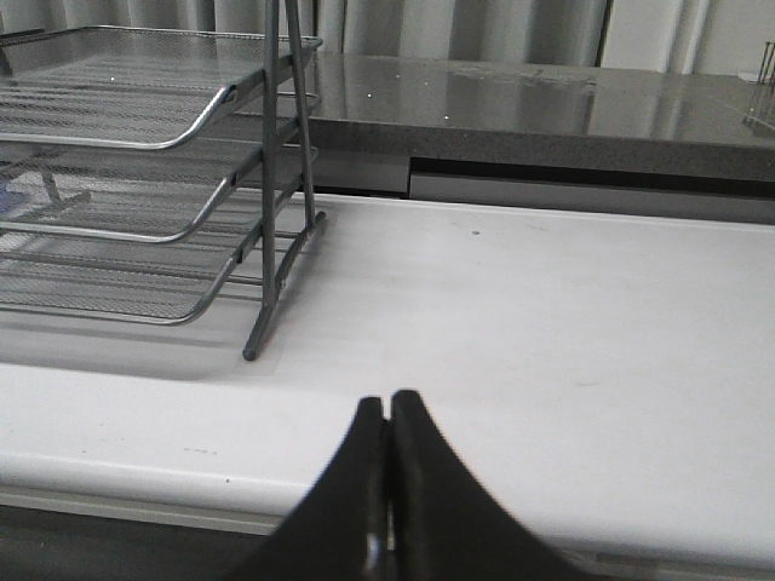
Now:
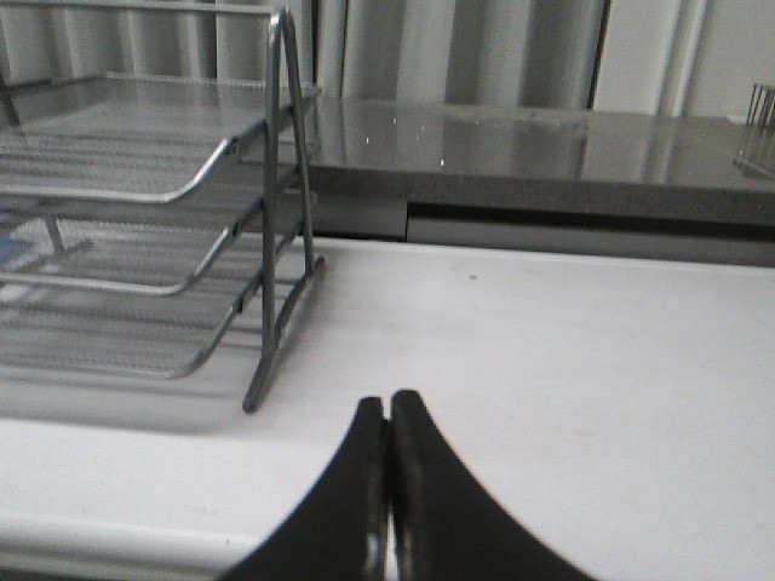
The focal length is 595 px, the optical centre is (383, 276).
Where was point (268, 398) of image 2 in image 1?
[268, 347]
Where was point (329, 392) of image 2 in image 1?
[330, 342]
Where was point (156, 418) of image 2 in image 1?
[157, 365]
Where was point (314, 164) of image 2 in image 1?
[314, 118]
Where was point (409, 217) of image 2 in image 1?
[412, 172]
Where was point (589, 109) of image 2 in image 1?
[597, 66]
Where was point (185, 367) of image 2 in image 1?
[185, 316]
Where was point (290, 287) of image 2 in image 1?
[290, 240]
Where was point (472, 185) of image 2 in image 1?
[476, 140]
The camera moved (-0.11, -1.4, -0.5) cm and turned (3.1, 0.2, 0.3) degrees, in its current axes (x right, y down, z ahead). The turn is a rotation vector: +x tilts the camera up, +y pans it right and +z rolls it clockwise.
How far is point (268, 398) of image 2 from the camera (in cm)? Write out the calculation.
In image 1: (268, 347)
Lens distortion: small
Corrected for the turn = (268, 347) rotated by (-3.1, -0.2, -0.3) degrees = (265, 381)
Parallax in y = 381 − 398 = -17 px
Pixels from centre = 381 − 276 = 105 px
Depth = (focal length × move down − pixels from centre × move ahead) ÷ parallax = (595 × (-1.4) − 105 × (-0.5)) ÷ (-17) = (-833 − (-52.5)) ÷ (-17) = -780.5 ÷ (-17) = 45.9 cm
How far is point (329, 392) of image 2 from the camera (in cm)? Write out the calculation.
In image 1: (330, 342)
Lens distortion: small
Corrected for the turn = (330, 342) rotated by (-3.1, -0.2, -0.3) degrees = (328, 375)
Parallax in y = 375 − 392 = -17 px
Pixels from centre = 375 − 276 = 99 px
Depth = (focal length × move down − pixels from centre × move ahead) ÷ parallax = (595 × (-1.4) − 99 × (-0.5)) ÷ (-17) = (-833 − (-49.5)) ÷ (-17) = -783.5 ÷ (-17) = 46.1 cm
